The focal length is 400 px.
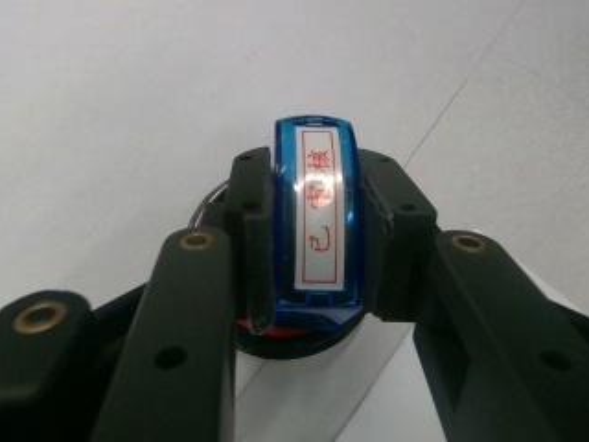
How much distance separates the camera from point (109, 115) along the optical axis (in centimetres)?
16.5

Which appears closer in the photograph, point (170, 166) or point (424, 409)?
point (424, 409)

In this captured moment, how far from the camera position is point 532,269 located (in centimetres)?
16.0

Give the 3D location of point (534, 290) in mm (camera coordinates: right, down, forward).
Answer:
(40, 12, 68)

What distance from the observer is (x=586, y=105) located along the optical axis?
0.638ft

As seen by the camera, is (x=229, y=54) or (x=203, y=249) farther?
(x=229, y=54)

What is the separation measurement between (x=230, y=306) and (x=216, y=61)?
0.146 metres

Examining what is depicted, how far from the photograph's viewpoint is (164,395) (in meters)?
0.048

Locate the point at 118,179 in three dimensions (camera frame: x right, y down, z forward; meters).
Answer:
(-0.069, -0.016, 0.155)

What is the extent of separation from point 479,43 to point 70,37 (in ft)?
0.642

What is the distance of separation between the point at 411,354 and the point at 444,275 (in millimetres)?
79

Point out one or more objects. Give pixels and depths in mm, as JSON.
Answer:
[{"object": "blue stamp", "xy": [317, 227], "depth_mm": 100}]

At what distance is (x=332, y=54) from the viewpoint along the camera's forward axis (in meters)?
0.189

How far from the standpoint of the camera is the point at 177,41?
0.599ft

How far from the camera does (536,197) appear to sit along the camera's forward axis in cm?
17.2

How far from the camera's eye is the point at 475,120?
0.603 feet

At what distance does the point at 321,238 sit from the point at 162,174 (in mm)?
86

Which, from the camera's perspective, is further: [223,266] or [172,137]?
[172,137]
